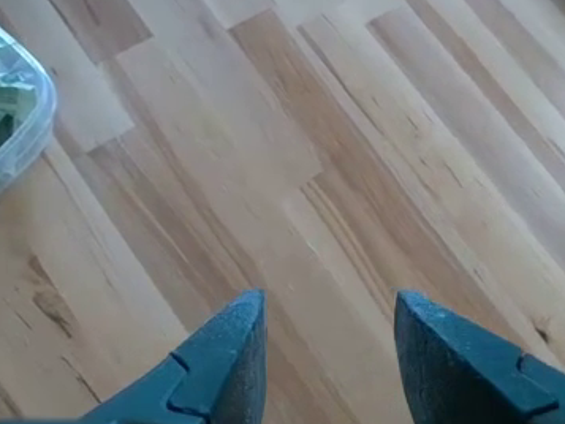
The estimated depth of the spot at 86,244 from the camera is 28.9 cm.
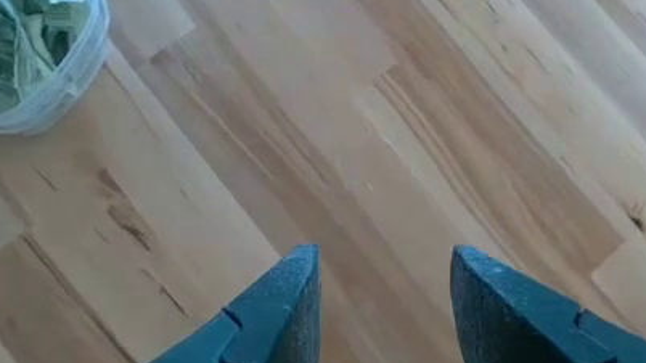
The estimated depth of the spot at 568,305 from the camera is 7.6 cm.
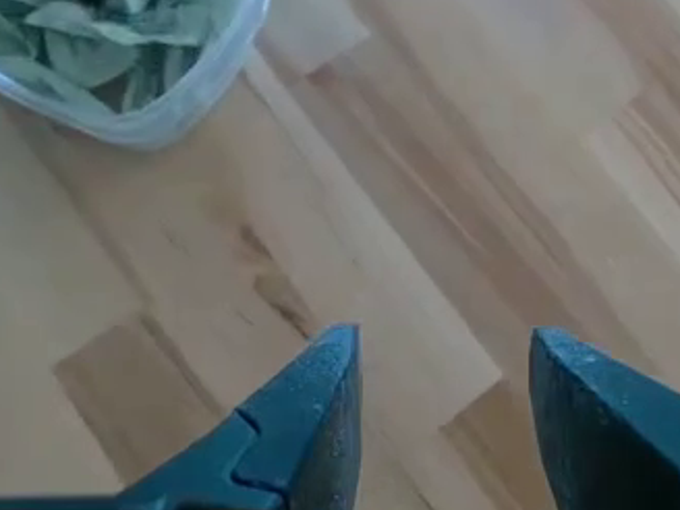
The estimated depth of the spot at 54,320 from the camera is 25.4 cm.
